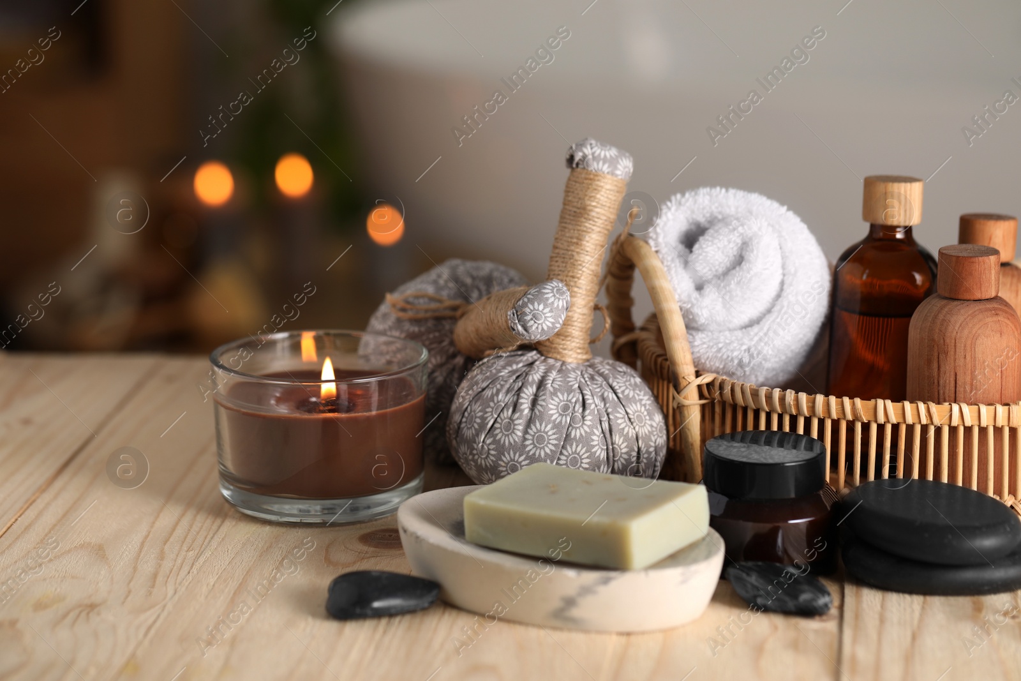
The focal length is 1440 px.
How far away does the rolled white towel @ (x=743, y=283) sit from the point where this was shot? Roughly is fine. Tell me briefly.
The depth of the rolled white towel @ (x=743, y=283) is 27 inches.

Next, the distance between the rolled white towel @ (x=743, y=283) and the glass candle holder @ (x=320, y=425). Roughly is fine. Answer in a sentence.
The actual distance between the rolled white towel @ (x=743, y=283) and the glass candle holder @ (x=320, y=425) is close to 8 inches.

Give me the direct distance from the point at (x=729, y=309) to the marble soap dish @ (x=554, y=575). Roughly is fine. Answer in a sentence.
The segment joining the point at (x=729, y=309) and the marble soap dish @ (x=554, y=575) has a length of 7 inches.

Need depth of the glass candle holder @ (x=320, y=425) from the camera. Roughly is fine. Answer in a sentence.
Along the camera's viewing axis, the glass candle holder @ (x=320, y=425) is 26 inches out.

Need depth of the cosmetic jar with black lid @ (x=771, y=498) from the camera. Roughly is fine. Answer in a sentence.
The estimated depth of the cosmetic jar with black lid @ (x=771, y=498) from the camera is 24 inches.

How far does the herbal compress ball @ (x=564, y=364) lie from the point of view of this shot? Roughly is fine. Answer in a sentence.
The herbal compress ball @ (x=564, y=364) has a depth from the camera of 27 inches.

